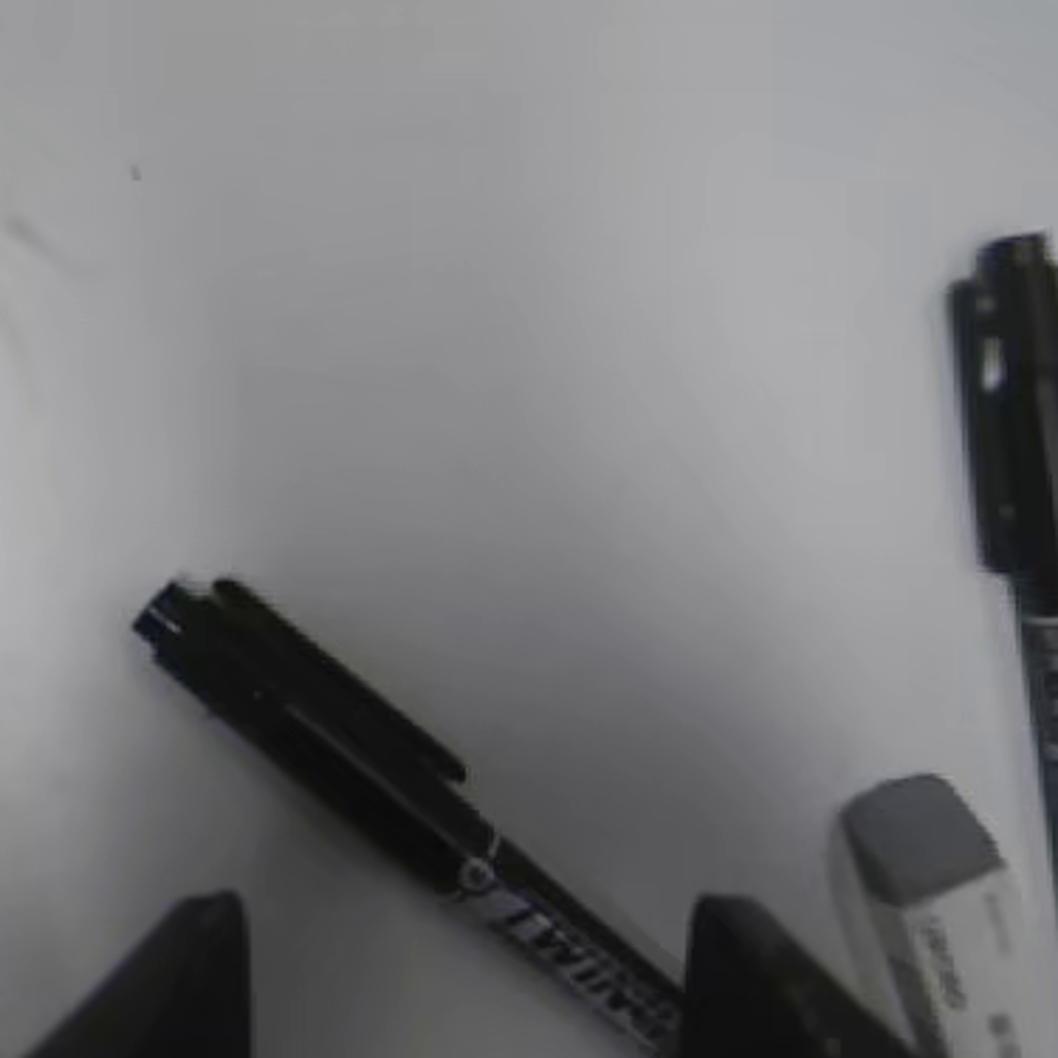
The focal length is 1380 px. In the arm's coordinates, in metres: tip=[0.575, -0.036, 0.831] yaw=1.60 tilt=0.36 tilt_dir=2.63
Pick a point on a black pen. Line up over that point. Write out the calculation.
Black pen: pixel (249, 664)
Where the gripper would land: (376, 857)
Gap right in the image ≈ -0.015 m
Gap up in the image ≈ 0.023 m
Image right, in the arm's axes = (cos(yaw), sin(yaw)) = (cos(1.60), sin(1.60)) = (-0.029, 1.000)
Image up, in the arm's axes = (-sin(yaw), cos(yaw)) = (-1.000, -0.029)
Move = gap right · image right + gap up · image up = -0.015 · (-0.029, 1.000) + 0.023 · (-1.000, -0.029) = (-0.023, -0.016) m
New position = tip + move = (0.575, -0.036) + (-0.023, -0.016) = (0.552, -0.052) m
Length of the move = √((-0.023)² + (-0.016)²) = 0.028 m
Lined up to begin with (within 0.02 m)? 0.028 ≥ 0.02, so no
